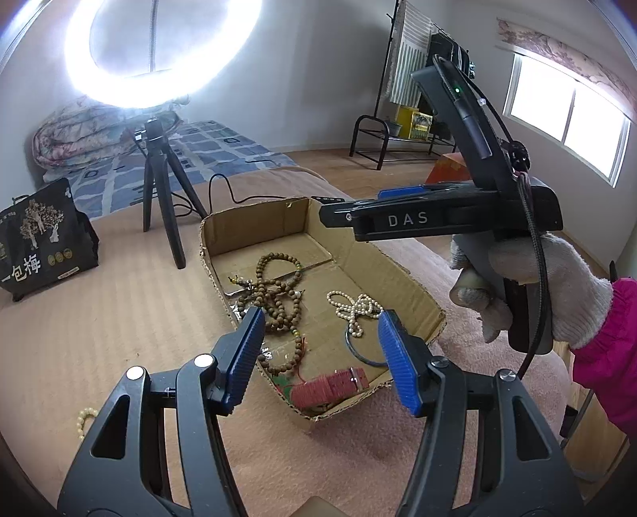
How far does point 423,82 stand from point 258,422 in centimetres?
27.1

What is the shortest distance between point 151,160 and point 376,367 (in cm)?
36.4

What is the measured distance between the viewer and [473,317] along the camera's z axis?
289 millimetres

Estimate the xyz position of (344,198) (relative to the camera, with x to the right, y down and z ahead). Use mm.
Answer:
(55, -118, 536)

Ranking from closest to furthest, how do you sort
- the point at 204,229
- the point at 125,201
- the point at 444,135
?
the point at 204,229 < the point at 125,201 < the point at 444,135

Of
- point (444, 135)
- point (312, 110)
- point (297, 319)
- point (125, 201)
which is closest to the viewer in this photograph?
point (297, 319)

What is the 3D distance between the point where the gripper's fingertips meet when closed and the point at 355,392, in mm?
69

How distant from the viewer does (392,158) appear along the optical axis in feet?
6.769

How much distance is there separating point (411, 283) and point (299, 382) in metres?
0.150

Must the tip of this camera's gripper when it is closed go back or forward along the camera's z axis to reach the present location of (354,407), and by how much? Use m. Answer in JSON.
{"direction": "forward", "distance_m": 0.059}

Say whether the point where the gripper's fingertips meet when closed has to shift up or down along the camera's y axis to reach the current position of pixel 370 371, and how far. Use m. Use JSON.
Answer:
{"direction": "down", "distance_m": 0.082}

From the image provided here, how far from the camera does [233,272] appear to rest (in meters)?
0.293

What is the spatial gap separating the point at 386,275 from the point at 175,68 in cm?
35.6

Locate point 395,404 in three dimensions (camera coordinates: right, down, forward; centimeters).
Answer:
(7.2, 14.7, 19.3)

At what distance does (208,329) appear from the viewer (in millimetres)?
232

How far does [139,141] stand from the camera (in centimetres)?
23.0

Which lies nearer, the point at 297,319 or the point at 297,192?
the point at 297,319

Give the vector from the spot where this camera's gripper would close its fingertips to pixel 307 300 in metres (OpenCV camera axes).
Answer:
(-0.013, 0.022, 0.148)

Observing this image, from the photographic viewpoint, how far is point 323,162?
1725 mm

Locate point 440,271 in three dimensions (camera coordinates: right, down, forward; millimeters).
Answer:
(201, 33, 370)

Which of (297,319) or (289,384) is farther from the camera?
(297,319)

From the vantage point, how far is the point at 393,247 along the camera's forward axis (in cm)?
40.1

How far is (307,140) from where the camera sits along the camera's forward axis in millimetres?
1876

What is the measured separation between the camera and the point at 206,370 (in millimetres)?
69

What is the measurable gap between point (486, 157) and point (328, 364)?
210 millimetres

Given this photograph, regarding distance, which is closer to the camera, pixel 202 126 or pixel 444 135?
pixel 202 126

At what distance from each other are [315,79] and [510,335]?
1995mm
